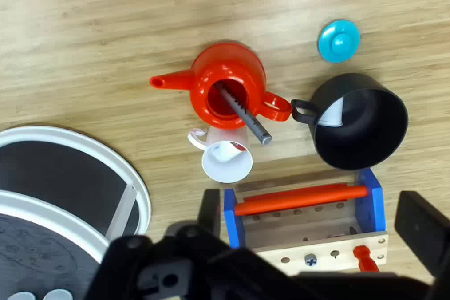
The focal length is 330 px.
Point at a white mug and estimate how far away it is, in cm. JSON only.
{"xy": [226, 160], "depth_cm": 50.3}
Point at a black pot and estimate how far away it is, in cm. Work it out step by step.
Pixel: (355, 144)
Opposite edges: (330, 79), (377, 163)
Apparent size = sqrt((377 - 330)^2 + (163 - 79)^2) = 96 px
Actual size: about 14.1 cm
Distance from the camera = focal length * actual size / apparent size = 330 * 14.1 / 96 = 48.5 cm
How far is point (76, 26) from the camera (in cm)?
44.1
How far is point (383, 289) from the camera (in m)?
0.091
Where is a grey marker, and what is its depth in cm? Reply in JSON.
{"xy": [252, 123], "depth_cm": 39.5}
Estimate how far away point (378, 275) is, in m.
0.098
